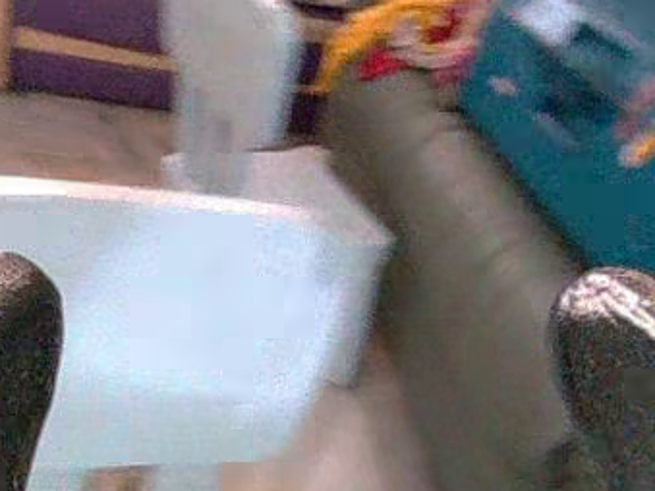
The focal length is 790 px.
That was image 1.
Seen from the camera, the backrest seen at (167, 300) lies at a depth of 48.8 cm.
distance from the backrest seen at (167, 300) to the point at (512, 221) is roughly 65.4 cm
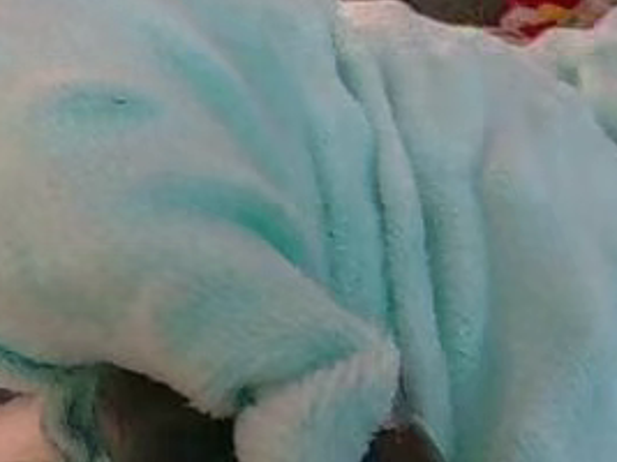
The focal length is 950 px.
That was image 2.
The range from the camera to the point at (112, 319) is 7.5 cm.
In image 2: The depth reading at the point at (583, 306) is 11.5 cm.
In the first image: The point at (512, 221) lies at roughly 104.3 cm from the camera.
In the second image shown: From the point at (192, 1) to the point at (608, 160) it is 6.6 cm.
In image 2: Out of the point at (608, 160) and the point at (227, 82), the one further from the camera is the point at (608, 160).
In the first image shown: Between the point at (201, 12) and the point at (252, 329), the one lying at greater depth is the point at (201, 12).
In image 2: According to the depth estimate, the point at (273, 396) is 6.9 cm from the camera.
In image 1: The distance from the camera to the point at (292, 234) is 50.8 cm.
